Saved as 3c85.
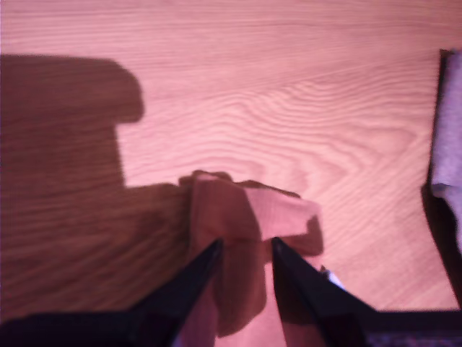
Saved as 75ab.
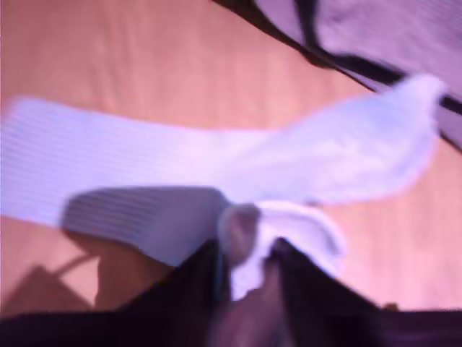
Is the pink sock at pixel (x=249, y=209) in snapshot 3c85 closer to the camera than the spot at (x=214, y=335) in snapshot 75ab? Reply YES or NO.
NO

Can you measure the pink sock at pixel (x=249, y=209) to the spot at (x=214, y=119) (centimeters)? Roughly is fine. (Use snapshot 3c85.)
approx. 5 cm

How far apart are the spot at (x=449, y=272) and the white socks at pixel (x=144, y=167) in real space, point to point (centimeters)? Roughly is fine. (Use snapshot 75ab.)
approx. 16 cm

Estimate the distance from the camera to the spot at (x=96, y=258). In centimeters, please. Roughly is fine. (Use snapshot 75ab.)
approx. 17 cm

